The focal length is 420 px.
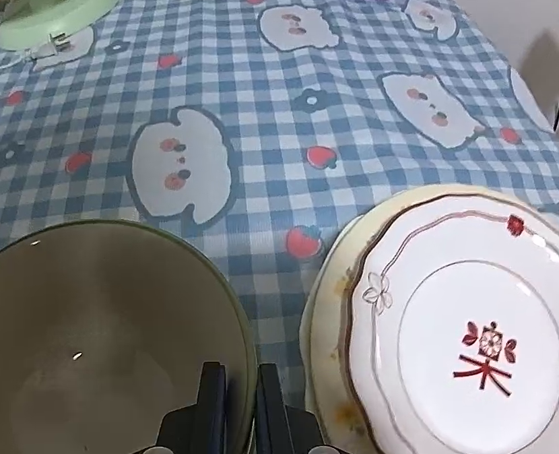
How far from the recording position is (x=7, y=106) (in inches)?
13.33

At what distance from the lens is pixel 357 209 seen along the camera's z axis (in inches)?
11.06

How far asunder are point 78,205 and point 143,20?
0.268 meters

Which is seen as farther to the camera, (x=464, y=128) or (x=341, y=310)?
(x=464, y=128)

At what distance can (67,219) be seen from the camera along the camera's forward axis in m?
0.268

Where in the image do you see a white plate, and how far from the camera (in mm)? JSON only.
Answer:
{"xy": [482, 347], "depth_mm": 207}

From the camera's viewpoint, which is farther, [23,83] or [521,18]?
[521,18]

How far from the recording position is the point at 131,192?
0.283 m

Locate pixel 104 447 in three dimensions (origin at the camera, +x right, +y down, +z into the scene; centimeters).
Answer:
(-6.7, 8.5, 13.5)

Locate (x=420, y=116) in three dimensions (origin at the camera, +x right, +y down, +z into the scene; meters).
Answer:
(0.124, -0.098, 0.342)

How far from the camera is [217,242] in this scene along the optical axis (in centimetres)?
26.3

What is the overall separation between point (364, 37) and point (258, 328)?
0.334 meters

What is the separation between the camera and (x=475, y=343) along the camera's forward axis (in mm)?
208

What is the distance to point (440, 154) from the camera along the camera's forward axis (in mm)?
318

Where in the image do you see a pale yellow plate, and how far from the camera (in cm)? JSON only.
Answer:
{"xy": [327, 293], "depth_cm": 20.3}

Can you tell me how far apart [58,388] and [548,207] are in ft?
1.205

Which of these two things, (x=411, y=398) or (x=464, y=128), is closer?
(x=411, y=398)

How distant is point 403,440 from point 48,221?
0.873 ft

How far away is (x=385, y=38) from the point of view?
414 millimetres
